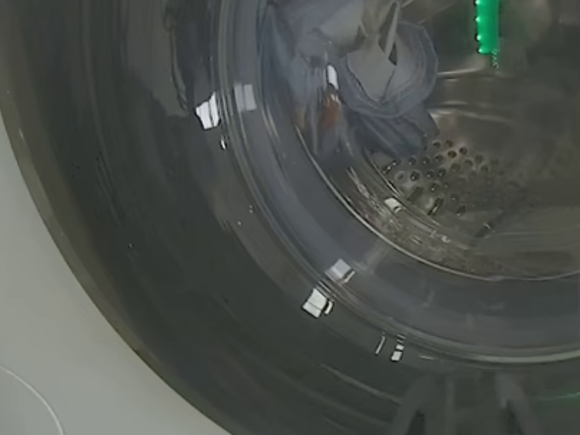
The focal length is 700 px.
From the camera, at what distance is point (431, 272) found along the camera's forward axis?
1.393ft

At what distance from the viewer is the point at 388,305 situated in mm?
418

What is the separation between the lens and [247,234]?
40.3 centimetres

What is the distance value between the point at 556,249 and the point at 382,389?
5.26 inches

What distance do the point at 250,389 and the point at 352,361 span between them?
0.060 meters

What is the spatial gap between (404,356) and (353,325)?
35 millimetres

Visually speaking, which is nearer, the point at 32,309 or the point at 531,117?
the point at 531,117

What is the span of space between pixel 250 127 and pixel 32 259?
0.549ft

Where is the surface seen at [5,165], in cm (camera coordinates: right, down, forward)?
(-15.5, -2.7, 45.5)

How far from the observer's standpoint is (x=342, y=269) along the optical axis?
0.422 metres

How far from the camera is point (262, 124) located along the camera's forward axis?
40.9cm

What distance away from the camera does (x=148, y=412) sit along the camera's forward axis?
1.640 feet

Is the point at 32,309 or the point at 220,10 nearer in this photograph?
the point at 220,10

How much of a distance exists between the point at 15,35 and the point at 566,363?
1.060 ft

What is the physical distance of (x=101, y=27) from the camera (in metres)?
0.368

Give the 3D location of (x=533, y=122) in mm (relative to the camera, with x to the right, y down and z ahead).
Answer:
(138, -56, 391)

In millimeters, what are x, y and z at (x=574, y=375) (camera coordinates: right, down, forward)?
(161, 89, 370)

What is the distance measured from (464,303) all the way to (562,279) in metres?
0.061

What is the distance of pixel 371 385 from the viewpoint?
40.3 cm

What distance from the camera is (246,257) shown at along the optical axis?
1.323ft
